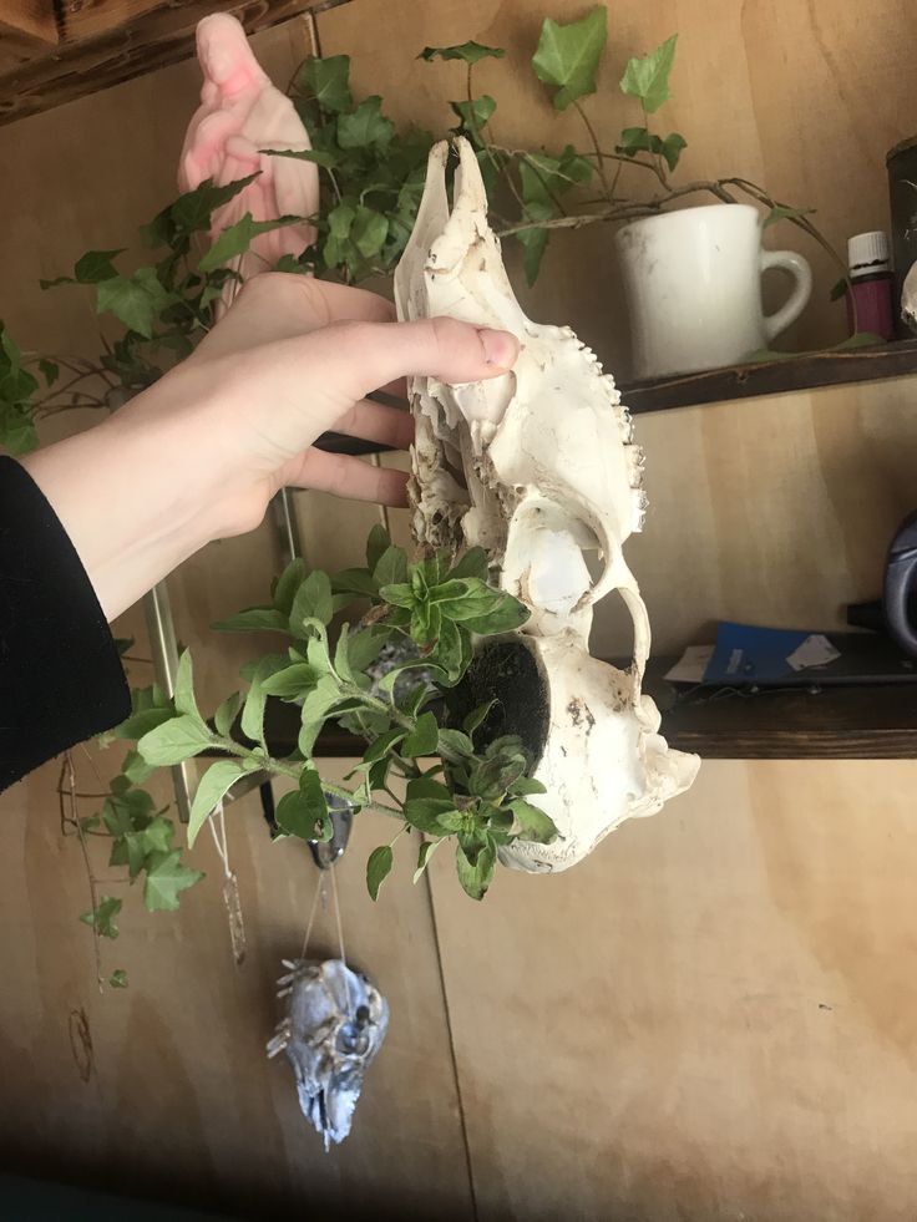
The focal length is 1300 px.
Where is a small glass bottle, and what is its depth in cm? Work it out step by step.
Location: (870, 284)
Endpoints: (867, 233), (874, 334)
Span in pixels = √((874 - 867)² + (334 - 233)²) = 101 px
Real span ≈ 6.2 cm
Depth = focal length · real span / span in pixels = 1300 · 6.2 / 101 = 79.8 cm
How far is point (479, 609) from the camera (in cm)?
66.5
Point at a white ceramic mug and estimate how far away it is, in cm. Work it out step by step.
Location: (702, 289)
Endpoints: (632, 319), (799, 254)
Span in pixels = √((799 - 632)² + (319 - 254)²) = 179 px
Real span ≈ 11.2 cm
Depth = focal length · real span / span in pixels = 1300 · 11.2 / 179 = 81.3 cm
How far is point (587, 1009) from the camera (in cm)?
110.3
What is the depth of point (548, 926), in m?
1.108
